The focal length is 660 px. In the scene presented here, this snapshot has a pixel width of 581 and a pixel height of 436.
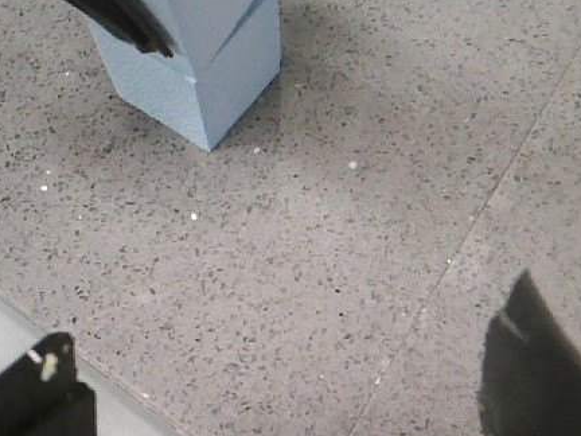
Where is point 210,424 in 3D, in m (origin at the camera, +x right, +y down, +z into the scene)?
(-0.032, 0.082, 0.267)

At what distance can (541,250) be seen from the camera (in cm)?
30.1

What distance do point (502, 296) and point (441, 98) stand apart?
0.104 metres

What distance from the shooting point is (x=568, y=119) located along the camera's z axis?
1.083 feet

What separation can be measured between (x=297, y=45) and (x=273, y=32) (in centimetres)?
4.2

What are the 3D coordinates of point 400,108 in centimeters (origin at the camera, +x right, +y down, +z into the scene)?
(5.5, -5.5, 33.2)

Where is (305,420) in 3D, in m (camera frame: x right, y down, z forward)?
(0.006, 0.081, 0.269)

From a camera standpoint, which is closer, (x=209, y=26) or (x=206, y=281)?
(x=209, y=26)

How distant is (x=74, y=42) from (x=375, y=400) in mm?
237

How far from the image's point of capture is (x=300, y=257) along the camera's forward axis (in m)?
0.298

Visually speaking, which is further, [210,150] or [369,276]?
[210,150]

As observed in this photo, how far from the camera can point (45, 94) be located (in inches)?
13.15

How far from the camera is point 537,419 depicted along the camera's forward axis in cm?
9.5

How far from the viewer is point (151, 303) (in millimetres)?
288

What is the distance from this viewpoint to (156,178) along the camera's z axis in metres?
0.314

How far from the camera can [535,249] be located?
301 mm

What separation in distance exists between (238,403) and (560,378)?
0.639 feet

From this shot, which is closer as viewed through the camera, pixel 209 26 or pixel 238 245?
pixel 209 26

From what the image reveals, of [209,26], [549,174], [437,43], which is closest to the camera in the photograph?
[209,26]

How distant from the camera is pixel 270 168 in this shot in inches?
12.48

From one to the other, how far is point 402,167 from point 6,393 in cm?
25.0

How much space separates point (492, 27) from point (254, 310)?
19.9cm

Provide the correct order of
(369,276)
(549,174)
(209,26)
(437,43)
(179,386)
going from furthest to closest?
1. (437,43)
2. (549,174)
3. (369,276)
4. (179,386)
5. (209,26)
